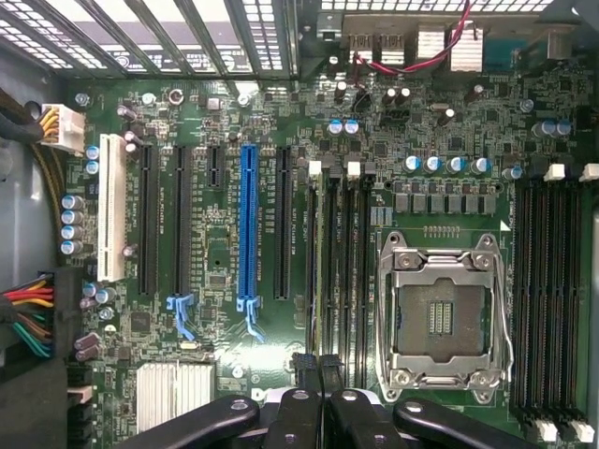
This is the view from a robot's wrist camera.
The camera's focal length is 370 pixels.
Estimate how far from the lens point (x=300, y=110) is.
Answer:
9 inches
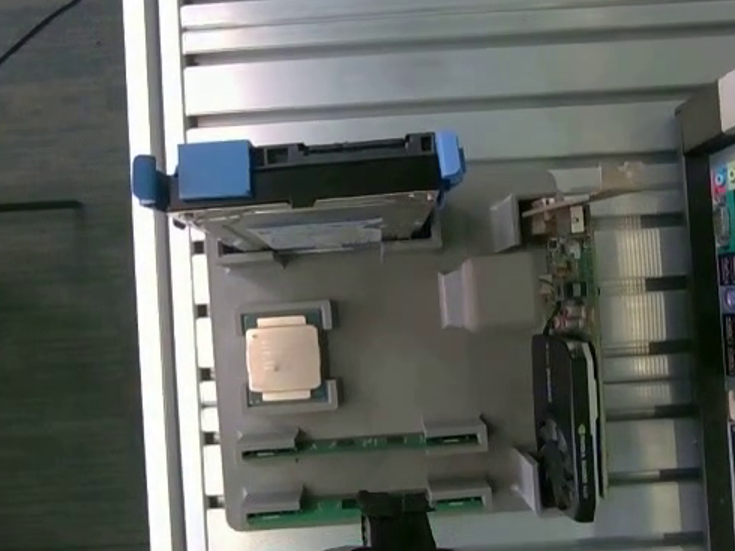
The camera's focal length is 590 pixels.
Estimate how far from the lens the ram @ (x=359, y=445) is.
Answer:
14 inches
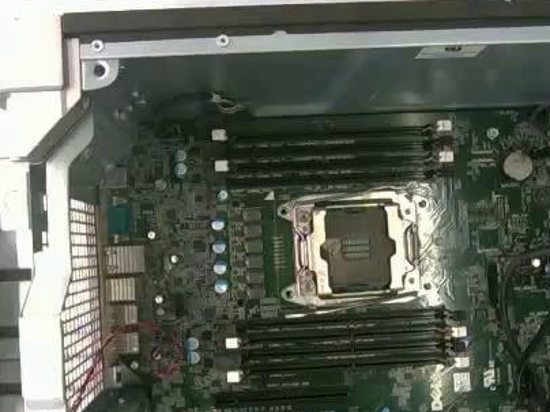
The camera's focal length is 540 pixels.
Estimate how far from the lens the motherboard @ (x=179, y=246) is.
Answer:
14 inches
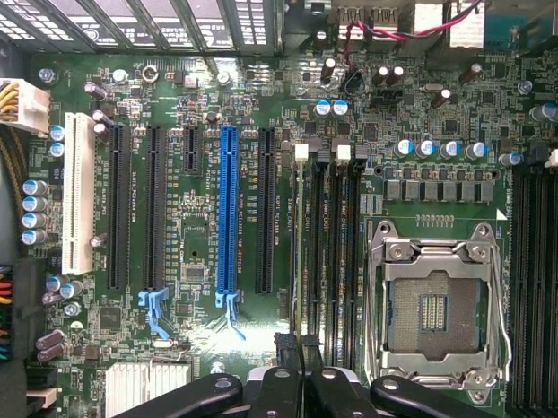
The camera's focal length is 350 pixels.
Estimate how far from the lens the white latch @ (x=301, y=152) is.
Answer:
7 inches
